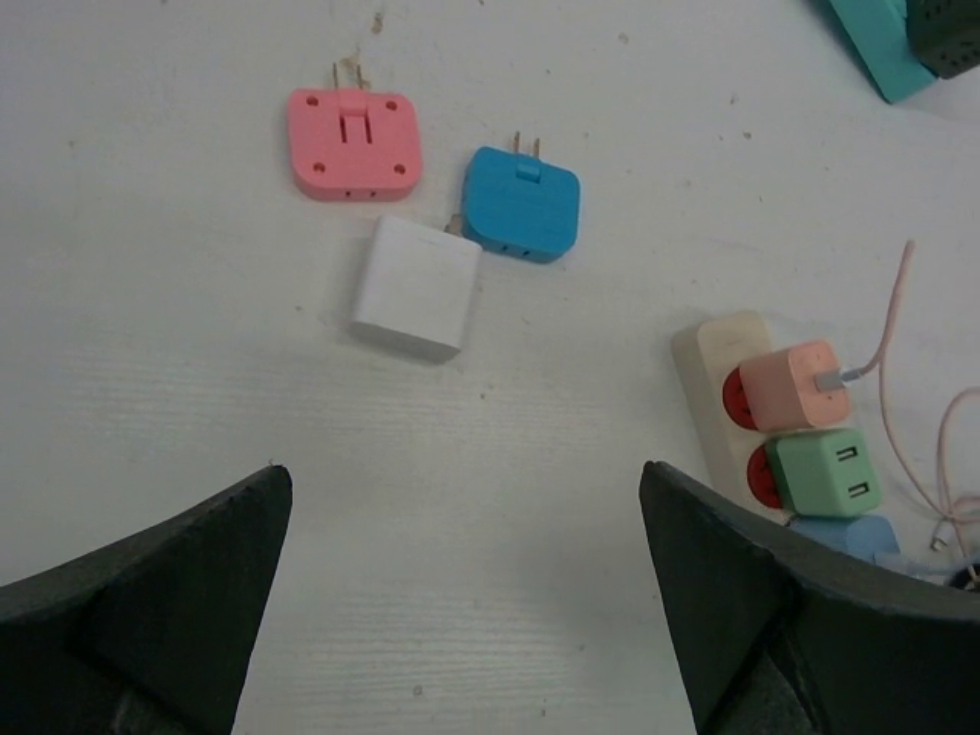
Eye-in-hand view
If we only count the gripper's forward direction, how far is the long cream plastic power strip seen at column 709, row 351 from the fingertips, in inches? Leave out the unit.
6.2
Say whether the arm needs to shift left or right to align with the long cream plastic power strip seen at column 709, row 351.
right
